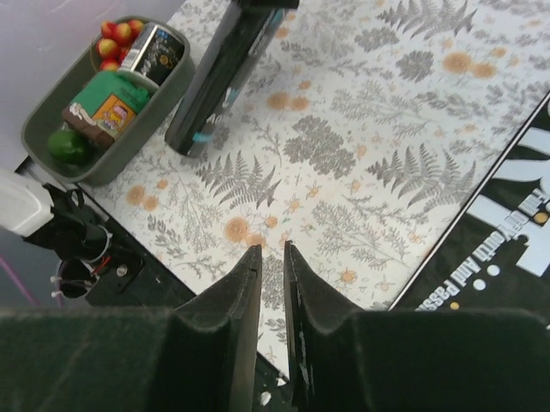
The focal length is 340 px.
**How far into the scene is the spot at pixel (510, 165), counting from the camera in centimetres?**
Approximately 42.9 cm

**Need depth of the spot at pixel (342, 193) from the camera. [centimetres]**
Approximately 49.6 cm

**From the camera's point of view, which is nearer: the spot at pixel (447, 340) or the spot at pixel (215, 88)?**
The spot at pixel (447, 340)

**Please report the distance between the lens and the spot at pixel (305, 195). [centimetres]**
Approximately 51.2 cm

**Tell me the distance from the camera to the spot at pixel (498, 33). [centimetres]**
Approximately 51.4 cm

